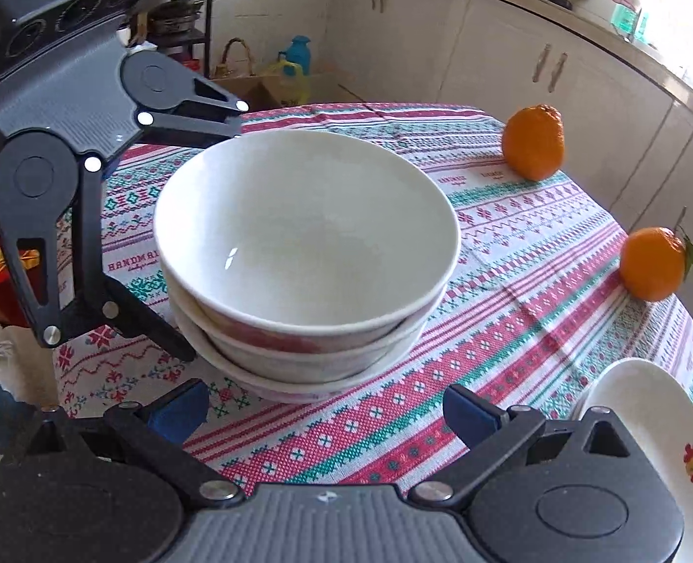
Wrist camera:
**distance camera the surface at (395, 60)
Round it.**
130 centimeters.

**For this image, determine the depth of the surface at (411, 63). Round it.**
124 centimeters.

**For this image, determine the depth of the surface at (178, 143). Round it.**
17 centimeters.

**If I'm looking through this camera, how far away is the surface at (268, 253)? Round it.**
15 centimeters.

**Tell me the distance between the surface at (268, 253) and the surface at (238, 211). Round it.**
2 centimeters.

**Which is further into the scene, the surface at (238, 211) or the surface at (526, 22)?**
The surface at (526, 22).

